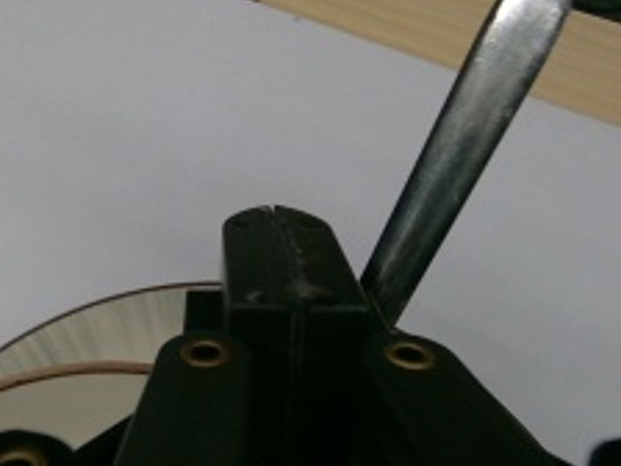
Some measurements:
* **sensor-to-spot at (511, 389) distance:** 19 centimeters
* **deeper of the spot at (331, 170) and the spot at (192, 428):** The spot at (331, 170)
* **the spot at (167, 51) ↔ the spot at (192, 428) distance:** 22 centimeters
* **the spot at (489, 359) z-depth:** 20 centimeters
